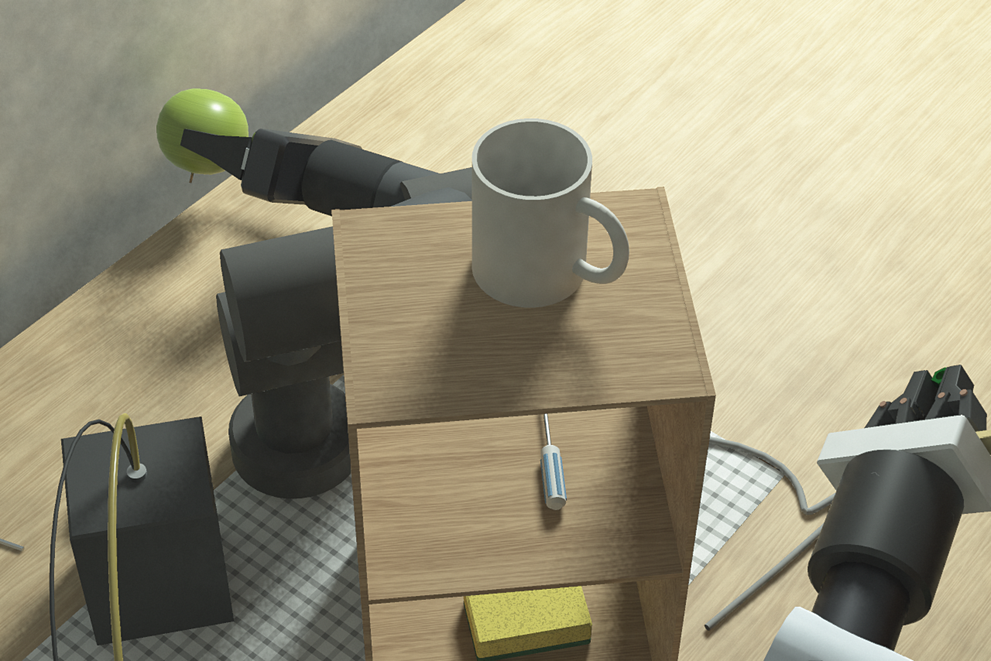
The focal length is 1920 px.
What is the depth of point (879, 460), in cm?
113.2
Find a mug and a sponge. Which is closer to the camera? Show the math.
Mug: at (540, 229), depth ~ 117.3 cm
Sponge: at (527, 622), depth ~ 147.3 cm
Depths: 117.3 < 147.3
Answer: mug
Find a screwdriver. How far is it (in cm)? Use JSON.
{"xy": [552, 473], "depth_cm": 135.1}
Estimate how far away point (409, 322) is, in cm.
121.4
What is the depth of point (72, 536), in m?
1.390
